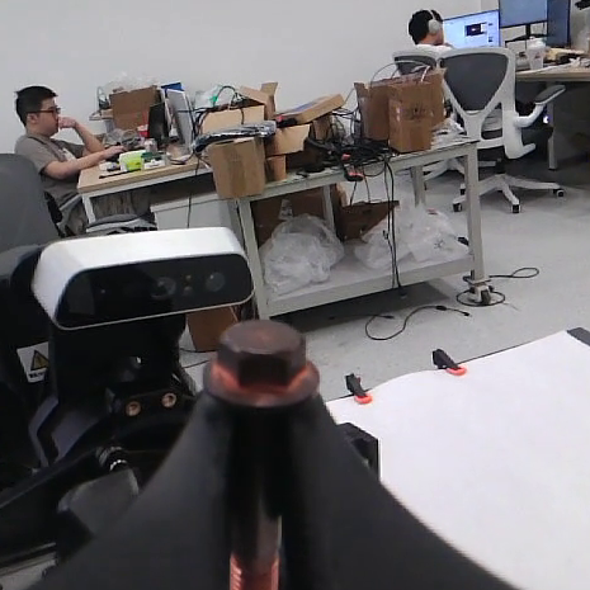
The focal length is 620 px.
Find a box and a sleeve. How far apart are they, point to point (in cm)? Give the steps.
Box: pixel (239, 160), depth ≈ 218.3 cm
Sleeve: pixel (36, 149), depth ≈ 338.8 cm
Offset across the image ≈ 117.4 cm
Depth offset = 338.8 - 218.3 = 120.5 cm
Distance = sqrt(offset across the image^2 + depth offset^2) = sqrt(117.4^2 + 120.5^2) = 168.2 cm
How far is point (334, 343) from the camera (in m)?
2.520
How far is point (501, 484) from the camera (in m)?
0.581
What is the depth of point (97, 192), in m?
2.819
